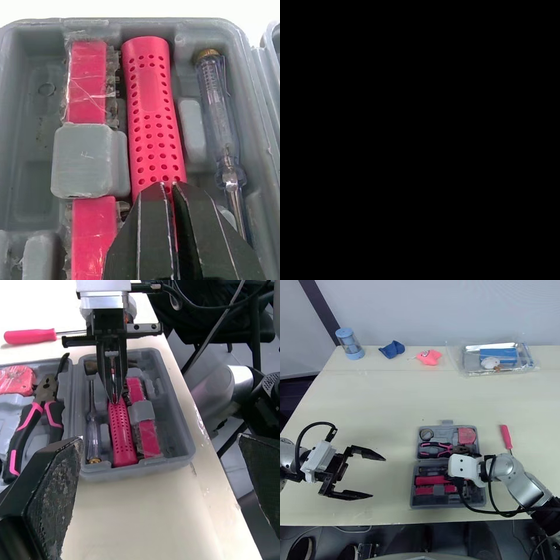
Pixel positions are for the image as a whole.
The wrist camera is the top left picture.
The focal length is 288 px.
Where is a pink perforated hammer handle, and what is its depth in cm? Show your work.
Position in the image: (154, 109)
Opposite edges: (127, 119), (174, 116)
Apparent size = sqrt((174 - 127)^2 + (119 - 116)^2) = 47 px
True size ≈ 2.0 cm
Depth = focal length * true size / apparent size = 288 * 2.0 / 47 = 12.3 cm
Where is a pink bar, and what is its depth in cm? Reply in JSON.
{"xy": [88, 73], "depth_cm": 12.1}
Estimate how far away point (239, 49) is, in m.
0.129
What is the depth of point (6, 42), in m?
0.125
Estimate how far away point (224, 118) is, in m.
0.122
